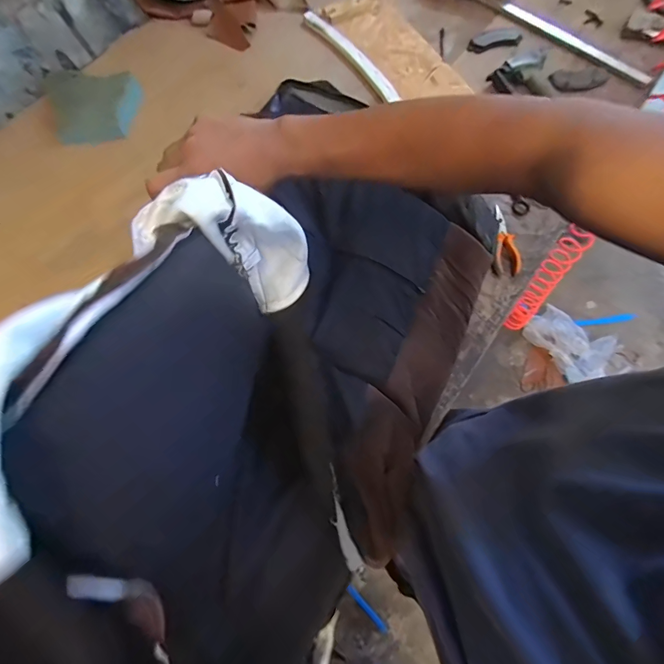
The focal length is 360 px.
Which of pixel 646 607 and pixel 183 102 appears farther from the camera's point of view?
pixel 183 102

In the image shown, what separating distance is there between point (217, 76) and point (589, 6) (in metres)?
1.035

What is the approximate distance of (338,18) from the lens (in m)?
0.996

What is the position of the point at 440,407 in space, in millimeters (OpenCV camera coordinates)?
(195, 136, 639)

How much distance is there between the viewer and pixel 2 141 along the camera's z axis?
0.811 m

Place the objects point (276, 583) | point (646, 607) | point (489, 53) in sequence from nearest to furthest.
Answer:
1. point (646, 607)
2. point (276, 583)
3. point (489, 53)

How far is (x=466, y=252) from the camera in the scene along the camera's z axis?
0.689 metres

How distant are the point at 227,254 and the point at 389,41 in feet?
3.277

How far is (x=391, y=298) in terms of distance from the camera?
631mm

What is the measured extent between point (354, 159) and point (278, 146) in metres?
0.073

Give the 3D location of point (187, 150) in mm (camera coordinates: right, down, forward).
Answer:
(-136, -170, 334)

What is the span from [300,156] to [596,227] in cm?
25.3

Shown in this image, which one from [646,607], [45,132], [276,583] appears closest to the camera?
[646,607]

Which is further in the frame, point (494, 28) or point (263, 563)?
point (494, 28)

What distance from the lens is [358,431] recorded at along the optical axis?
0.470 meters

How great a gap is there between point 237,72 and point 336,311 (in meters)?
0.778

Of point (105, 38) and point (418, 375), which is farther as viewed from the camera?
point (105, 38)

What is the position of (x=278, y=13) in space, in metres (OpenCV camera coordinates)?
(-0.151, -0.893, 0.999)

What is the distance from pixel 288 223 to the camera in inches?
13.29

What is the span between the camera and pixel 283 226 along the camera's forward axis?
0.333 meters

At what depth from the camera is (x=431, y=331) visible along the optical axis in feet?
2.071

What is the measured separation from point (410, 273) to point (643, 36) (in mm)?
955

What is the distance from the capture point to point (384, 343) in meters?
0.616
